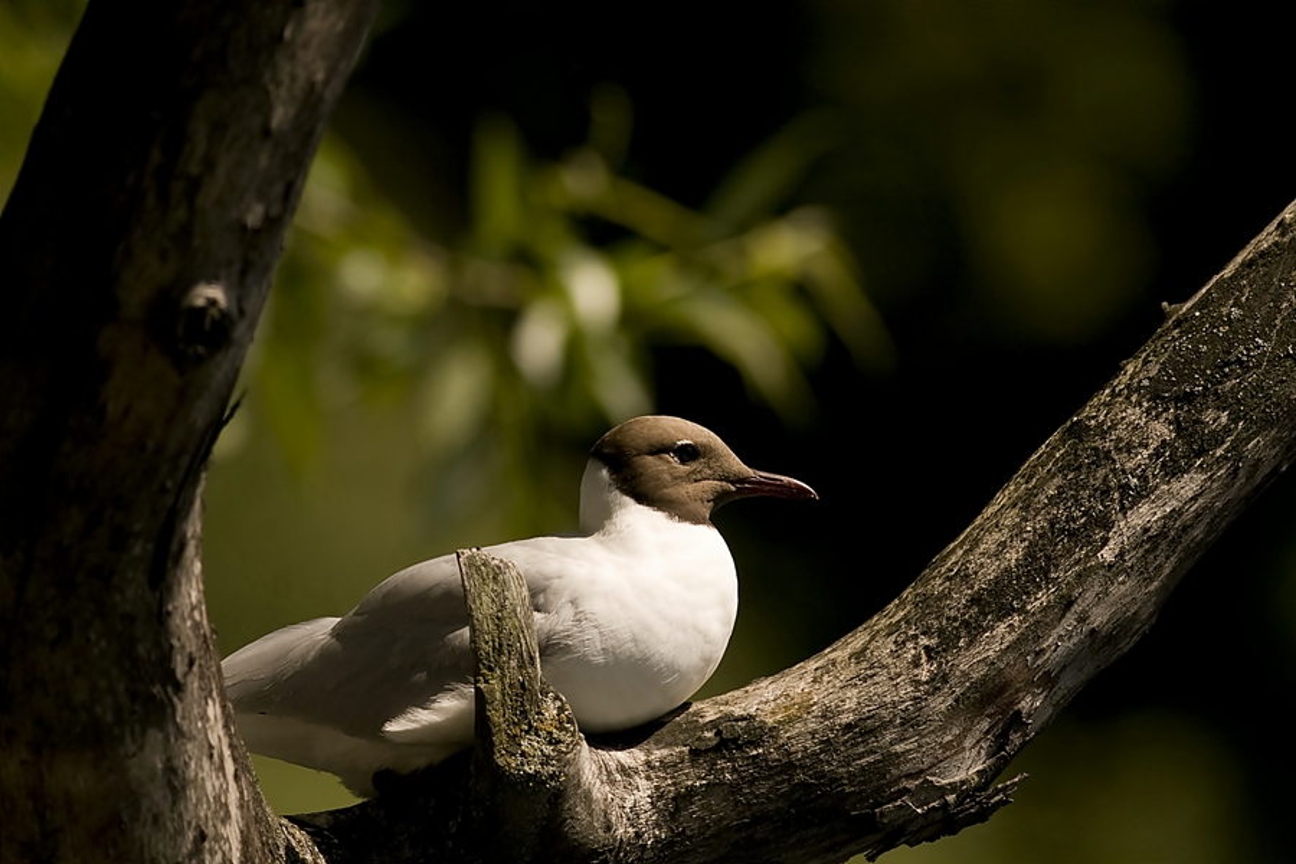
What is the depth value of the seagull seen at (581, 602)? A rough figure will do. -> 83 cm
